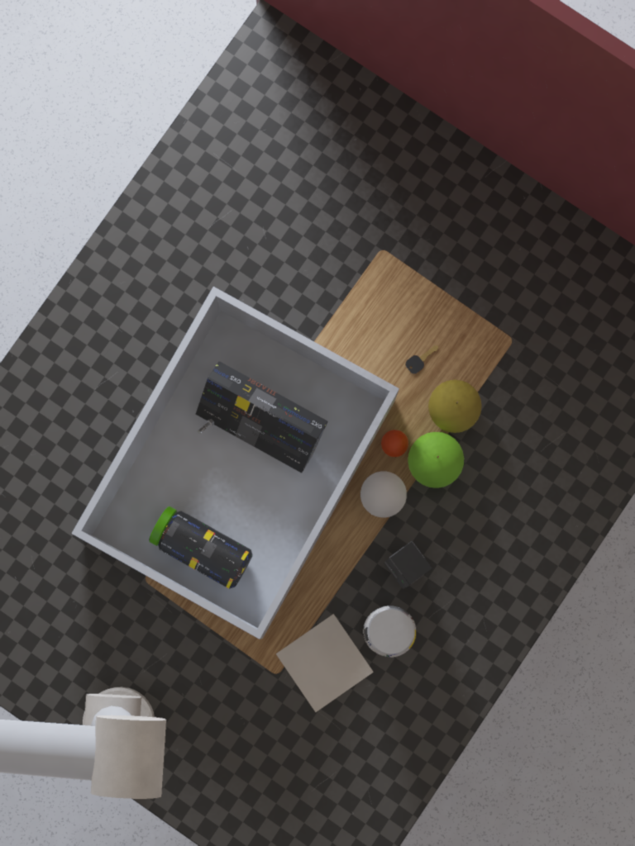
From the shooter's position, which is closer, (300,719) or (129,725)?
(129,725)

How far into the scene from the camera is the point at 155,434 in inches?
98.60

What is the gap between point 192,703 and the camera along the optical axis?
96.93 inches

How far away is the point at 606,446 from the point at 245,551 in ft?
1.813

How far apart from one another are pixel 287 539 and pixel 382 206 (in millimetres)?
518

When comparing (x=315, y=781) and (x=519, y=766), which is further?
(x=519, y=766)

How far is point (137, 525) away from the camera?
248.9 centimetres

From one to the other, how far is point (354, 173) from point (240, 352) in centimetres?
32.1

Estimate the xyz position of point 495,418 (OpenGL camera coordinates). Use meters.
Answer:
(0.263, 0.007, -2.511)

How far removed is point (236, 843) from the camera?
2.438 m

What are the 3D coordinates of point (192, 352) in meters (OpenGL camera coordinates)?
(-0.182, 0.103, -2.476)

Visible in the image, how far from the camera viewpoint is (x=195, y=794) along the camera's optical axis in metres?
2.447

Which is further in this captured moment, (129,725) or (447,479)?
(447,479)

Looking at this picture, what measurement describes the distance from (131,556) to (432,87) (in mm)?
809

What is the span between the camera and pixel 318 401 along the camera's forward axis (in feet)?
8.235

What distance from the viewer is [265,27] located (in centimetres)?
258.3

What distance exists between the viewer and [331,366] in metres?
2.466
